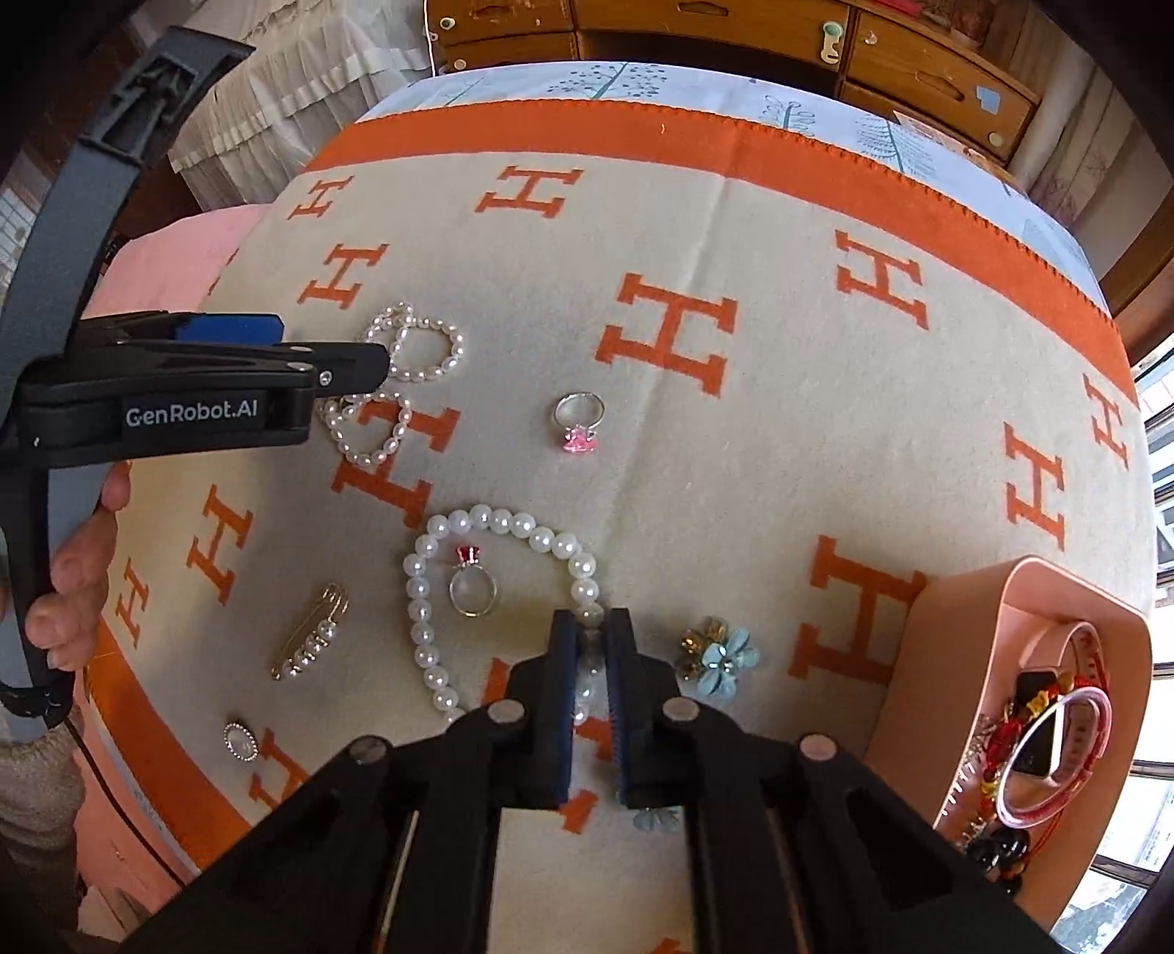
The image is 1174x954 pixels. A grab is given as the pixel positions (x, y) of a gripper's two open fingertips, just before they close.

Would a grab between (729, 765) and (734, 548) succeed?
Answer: Yes

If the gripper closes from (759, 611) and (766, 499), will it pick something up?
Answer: No

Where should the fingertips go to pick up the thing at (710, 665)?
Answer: [[682, 722], [756, 595]]

